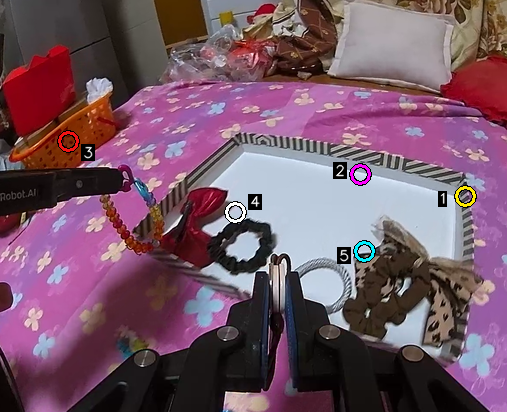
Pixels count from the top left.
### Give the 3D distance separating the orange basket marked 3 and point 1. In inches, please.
30.2

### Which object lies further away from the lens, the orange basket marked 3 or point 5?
orange basket marked 3

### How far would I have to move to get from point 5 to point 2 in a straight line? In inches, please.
5.0

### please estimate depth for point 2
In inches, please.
13.0

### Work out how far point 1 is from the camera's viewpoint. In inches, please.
8.9

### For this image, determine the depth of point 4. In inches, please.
12.7

